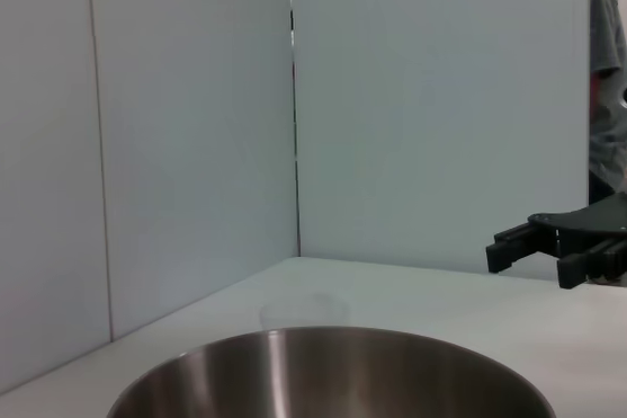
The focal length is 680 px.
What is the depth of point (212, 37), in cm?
85.2
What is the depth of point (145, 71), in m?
0.745
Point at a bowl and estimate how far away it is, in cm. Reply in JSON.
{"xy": [340, 383], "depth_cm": 43.7}
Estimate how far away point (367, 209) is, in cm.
99.6
